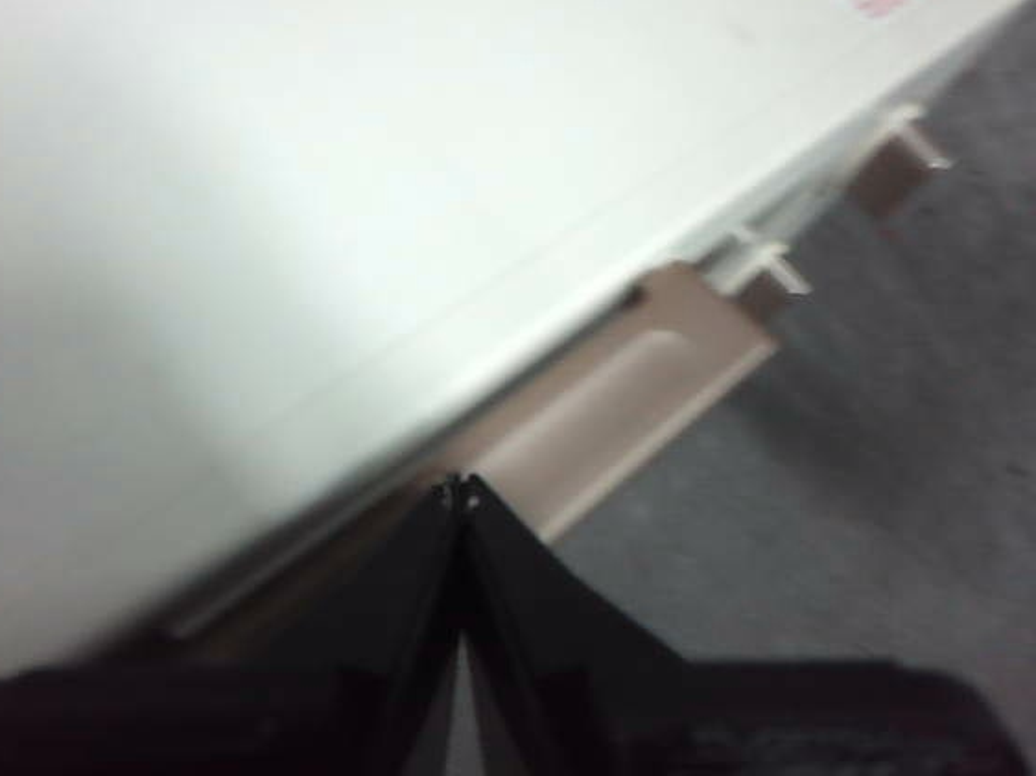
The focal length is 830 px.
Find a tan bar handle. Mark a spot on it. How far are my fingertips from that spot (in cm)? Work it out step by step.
Where the fingertips would meet: pixel (466, 536), depth: about 12.3 cm
Tan bar handle: pixel (631, 378), depth: about 15.9 cm
Ahead = object depth - fingertip depth = 15.9 - 12.3 = 3.6 cm
Right of the fingertips: about 3.2 cm
Down from the fingertips: about -2.1 cm
Straight-line distance = sqrt(ahead^2 + right^2 + down^2) = sqrt(3.6^2 + 3.2^2 + (-2.1)^2) = 5.3 cm
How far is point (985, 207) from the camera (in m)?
0.480
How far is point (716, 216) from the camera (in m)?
0.175
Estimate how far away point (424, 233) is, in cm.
15.5
